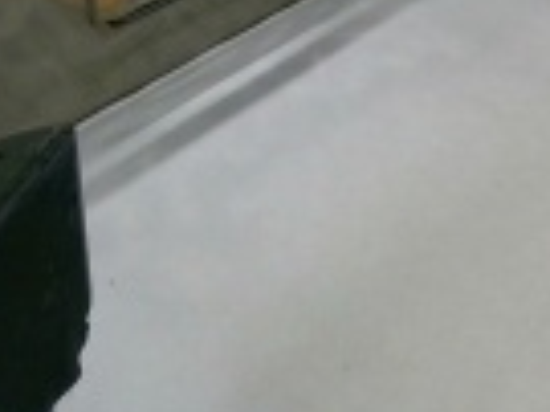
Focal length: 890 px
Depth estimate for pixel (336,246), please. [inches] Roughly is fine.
9 in
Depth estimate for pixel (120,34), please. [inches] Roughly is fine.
9 in
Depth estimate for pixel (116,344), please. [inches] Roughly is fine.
9 in
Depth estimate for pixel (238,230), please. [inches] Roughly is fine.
9 in
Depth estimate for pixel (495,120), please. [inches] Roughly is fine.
11 in
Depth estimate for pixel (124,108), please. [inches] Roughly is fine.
10 in
